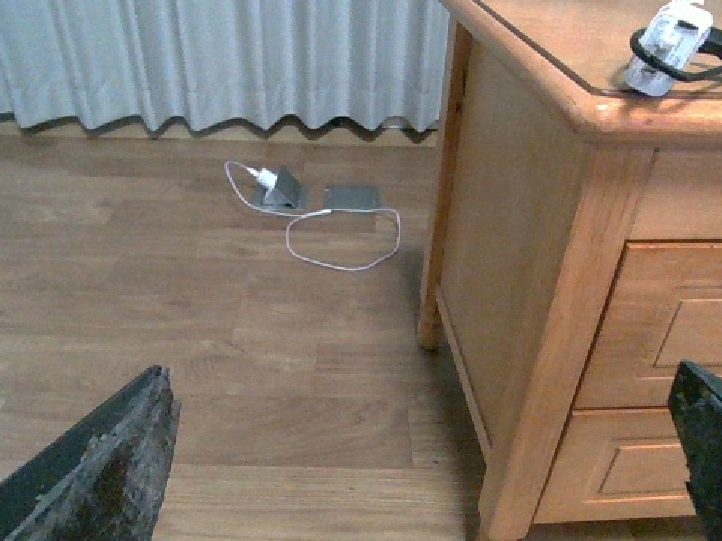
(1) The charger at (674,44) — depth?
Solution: 28.4 cm
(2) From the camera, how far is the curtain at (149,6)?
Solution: 141.0 cm
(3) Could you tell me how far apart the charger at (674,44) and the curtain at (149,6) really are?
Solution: 140.0 cm
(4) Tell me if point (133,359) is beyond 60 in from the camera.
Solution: Nope
